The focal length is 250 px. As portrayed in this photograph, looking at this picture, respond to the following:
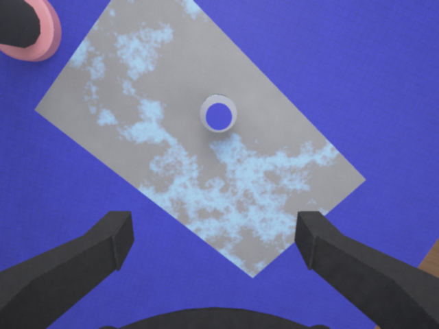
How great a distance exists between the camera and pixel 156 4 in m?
0.337

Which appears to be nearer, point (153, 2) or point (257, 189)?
point (153, 2)

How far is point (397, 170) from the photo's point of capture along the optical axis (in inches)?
16.39

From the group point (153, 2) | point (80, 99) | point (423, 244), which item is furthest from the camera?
point (423, 244)

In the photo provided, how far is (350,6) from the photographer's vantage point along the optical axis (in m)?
0.342

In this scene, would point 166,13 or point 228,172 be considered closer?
point 166,13

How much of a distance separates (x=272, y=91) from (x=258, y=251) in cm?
28.3

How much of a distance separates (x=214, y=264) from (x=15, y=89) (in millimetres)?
428

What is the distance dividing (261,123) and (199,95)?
0.105m

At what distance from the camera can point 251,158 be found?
15.91 inches

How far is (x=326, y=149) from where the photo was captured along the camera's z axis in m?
0.403

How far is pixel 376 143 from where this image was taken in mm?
401

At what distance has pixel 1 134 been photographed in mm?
385

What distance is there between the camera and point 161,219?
1.426 ft

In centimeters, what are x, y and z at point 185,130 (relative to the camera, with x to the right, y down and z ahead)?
(-5.3, -5.2, 38.9)

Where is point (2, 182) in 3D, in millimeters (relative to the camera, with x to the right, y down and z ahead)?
(-356, 30, 408)

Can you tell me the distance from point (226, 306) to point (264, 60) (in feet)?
1.500
